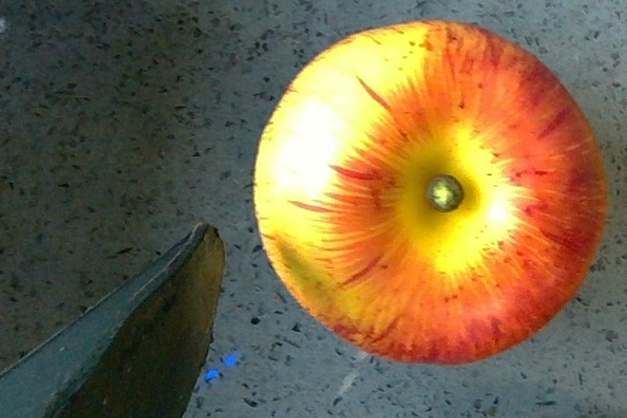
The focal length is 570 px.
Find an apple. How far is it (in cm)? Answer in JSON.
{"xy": [429, 190], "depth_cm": 10.6}
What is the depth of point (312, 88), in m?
0.10
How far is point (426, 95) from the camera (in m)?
0.10
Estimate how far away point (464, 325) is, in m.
0.10
